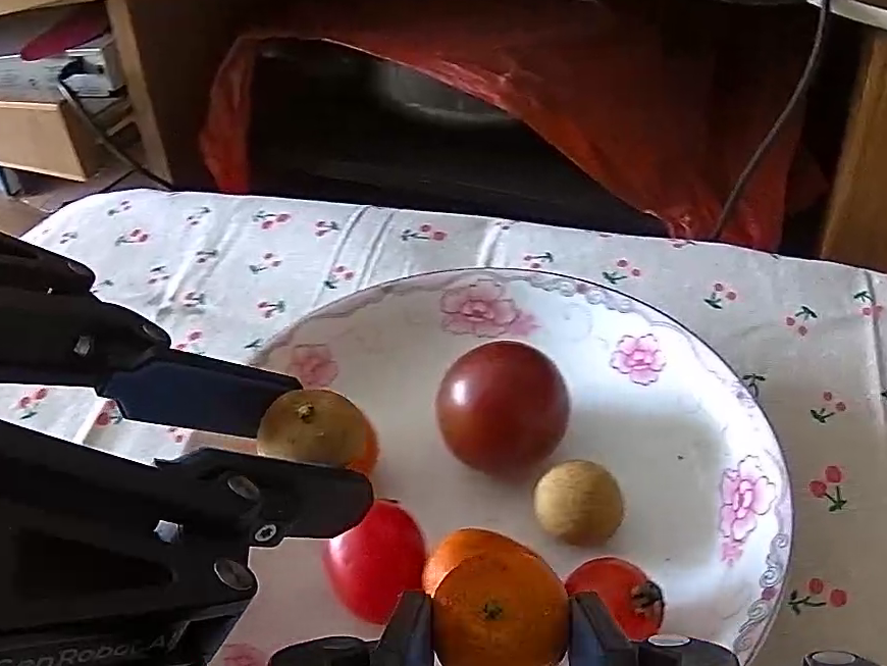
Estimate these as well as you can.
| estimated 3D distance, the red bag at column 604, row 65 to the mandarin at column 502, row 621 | 33 centimeters |
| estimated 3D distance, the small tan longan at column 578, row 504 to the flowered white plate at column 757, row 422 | 6 centimeters |
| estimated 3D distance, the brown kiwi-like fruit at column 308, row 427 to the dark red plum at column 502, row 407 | 7 centimeters |
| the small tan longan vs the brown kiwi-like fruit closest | the brown kiwi-like fruit |
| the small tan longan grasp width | 3 centimeters |
